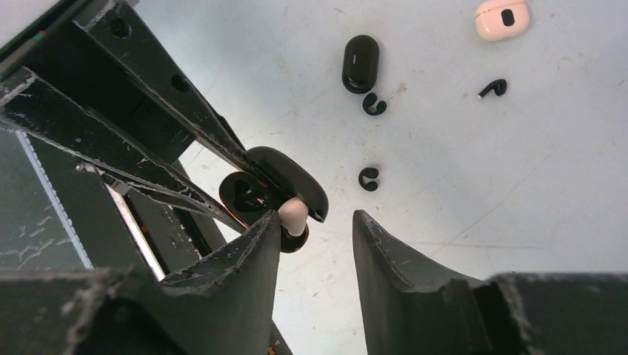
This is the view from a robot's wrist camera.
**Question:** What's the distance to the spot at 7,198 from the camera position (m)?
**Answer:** From the viewpoint of this photo, the spot at 7,198 is 0.396 m away.

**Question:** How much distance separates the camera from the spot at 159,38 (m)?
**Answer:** Along the camera's viewing axis, the spot at 159,38 is 0.399 m out.

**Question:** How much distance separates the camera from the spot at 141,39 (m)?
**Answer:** Relative to the camera, the spot at 141,39 sits at a depth of 0.141 m.

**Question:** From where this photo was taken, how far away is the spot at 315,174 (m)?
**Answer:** The spot at 315,174 appears at a camera distance of 0.367 m.

